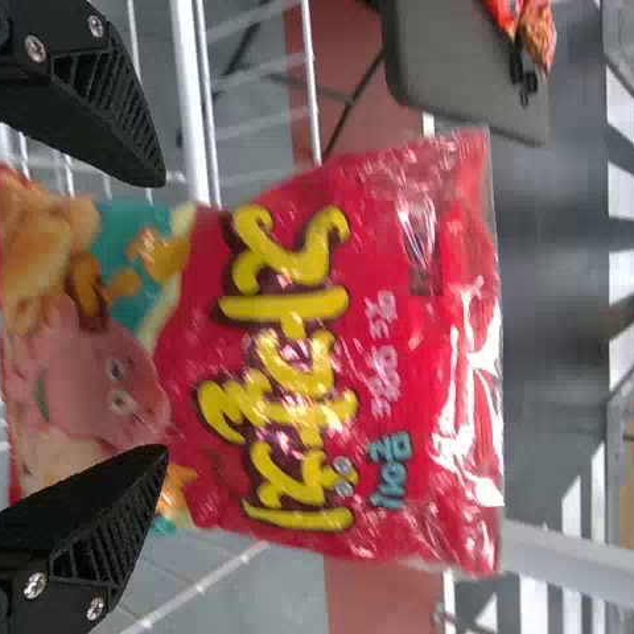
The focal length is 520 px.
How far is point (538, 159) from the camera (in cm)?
356.3
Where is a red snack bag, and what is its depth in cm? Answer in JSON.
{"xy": [303, 340], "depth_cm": 18.4}
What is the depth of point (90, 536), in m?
0.116
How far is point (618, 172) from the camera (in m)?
5.404
